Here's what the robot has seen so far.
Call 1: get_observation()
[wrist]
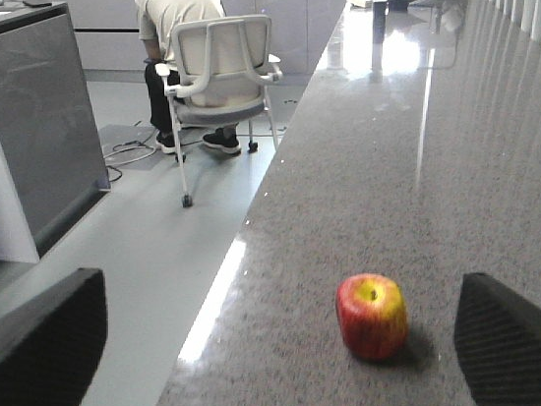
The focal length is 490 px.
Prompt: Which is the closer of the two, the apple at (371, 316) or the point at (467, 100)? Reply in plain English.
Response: The apple at (371, 316) is closer to the camera.

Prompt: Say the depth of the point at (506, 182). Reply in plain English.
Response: I'd say 75.7 centimetres.

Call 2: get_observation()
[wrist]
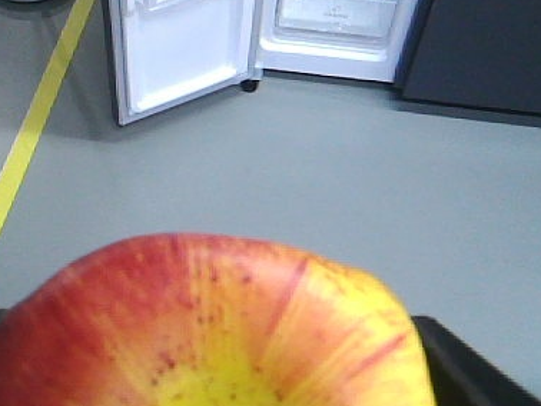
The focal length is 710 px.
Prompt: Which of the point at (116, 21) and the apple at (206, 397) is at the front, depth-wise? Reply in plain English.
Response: Closer: the apple at (206, 397)

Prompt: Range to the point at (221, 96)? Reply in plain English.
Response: Around 181.3 centimetres.

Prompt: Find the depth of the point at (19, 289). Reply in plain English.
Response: I'd estimate 139.8 centimetres.

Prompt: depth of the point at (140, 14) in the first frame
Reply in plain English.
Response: Approximately 250.4 centimetres.

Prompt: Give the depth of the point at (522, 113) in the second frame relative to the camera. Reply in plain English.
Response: About 186.9 centimetres from the camera.

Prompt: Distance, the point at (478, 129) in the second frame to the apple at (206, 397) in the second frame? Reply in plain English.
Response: Best guess: 182.3 centimetres.

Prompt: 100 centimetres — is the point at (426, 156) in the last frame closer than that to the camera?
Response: No.

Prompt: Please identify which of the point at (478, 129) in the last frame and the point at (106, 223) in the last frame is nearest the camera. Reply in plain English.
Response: I'd say the point at (106, 223) in the last frame.

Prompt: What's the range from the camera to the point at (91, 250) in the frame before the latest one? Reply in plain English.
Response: Its depth is about 217.8 centimetres.

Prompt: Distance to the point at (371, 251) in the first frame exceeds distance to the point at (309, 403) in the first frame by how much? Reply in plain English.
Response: It's 18.5 centimetres deeper.

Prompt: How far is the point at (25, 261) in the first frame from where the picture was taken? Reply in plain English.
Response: Somewhere near 214.1 centimetres.

